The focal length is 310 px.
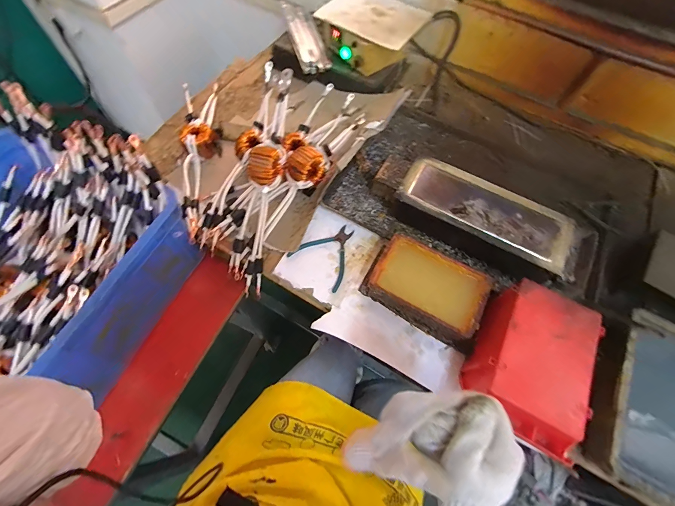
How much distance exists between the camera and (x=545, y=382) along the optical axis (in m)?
0.468

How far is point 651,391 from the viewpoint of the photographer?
3.556ft

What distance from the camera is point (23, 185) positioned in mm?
654

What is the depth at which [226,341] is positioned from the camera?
1143 mm

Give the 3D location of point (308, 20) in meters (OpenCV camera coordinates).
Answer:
(-0.093, -0.734, 0.990)

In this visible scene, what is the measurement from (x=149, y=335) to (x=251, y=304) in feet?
1.771

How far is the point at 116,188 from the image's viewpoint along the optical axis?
58.7cm

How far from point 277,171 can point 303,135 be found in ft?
0.494

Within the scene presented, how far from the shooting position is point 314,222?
71.0cm

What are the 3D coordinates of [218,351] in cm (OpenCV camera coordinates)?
(-42.9, 35.6, 113.6)

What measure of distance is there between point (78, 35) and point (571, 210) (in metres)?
1.728

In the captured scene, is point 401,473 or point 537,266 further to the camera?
point 537,266

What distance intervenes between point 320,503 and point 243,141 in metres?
0.719

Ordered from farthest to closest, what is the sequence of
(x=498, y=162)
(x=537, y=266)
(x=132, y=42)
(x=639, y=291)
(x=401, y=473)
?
(x=132, y=42)
(x=498, y=162)
(x=639, y=291)
(x=537, y=266)
(x=401, y=473)

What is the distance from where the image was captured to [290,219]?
72.4 centimetres

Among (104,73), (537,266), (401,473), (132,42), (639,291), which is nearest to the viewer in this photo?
(401,473)

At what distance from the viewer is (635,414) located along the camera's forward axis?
109.5 cm

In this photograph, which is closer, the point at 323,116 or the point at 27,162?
the point at 27,162

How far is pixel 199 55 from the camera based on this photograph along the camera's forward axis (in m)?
1.319

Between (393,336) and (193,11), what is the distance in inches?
54.45

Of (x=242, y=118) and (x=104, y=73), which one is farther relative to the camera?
(x=104, y=73)

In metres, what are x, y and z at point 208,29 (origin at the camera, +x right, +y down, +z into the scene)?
(-0.516, -0.893, 1.256)

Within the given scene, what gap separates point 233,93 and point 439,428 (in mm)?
971
